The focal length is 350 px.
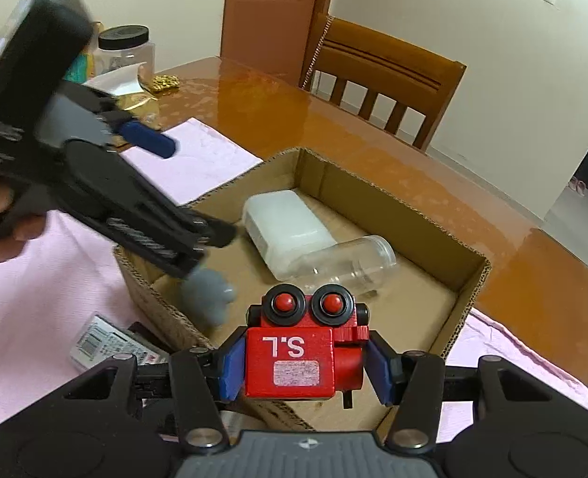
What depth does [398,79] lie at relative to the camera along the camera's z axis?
29.46 inches

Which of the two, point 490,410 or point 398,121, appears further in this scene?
point 398,121

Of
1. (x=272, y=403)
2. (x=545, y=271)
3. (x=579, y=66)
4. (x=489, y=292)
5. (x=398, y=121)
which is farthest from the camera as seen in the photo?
(x=579, y=66)

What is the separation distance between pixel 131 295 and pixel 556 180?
213.1cm

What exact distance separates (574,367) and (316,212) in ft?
1.298

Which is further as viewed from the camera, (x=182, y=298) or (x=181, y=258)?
(x=182, y=298)

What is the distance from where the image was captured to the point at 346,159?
1.722 feet

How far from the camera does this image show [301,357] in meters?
0.119

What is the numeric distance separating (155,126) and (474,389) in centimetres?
54.9

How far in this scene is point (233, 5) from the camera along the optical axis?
1408 millimetres

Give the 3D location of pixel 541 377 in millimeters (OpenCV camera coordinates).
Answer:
(281, 155, 301)

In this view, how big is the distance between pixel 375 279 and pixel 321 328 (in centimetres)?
20.6

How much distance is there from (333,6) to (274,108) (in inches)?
72.16

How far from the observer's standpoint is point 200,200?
0.318 meters

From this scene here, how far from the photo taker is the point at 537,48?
127.1 cm

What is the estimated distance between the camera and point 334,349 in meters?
0.124

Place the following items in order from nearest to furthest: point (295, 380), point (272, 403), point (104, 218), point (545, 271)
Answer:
point (295, 380), point (104, 218), point (272, 403), point (545, 271)

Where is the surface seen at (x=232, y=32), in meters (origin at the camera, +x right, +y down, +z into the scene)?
(-0.322, -1.056, 1.548)

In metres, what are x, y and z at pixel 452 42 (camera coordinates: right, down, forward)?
(0.863, -1.110, 1.582)

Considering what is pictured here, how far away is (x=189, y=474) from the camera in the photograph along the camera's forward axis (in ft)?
0.147

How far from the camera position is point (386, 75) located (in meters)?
0.759

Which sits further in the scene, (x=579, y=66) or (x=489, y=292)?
(x=579, y=66)

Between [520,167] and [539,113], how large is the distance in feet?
1.171
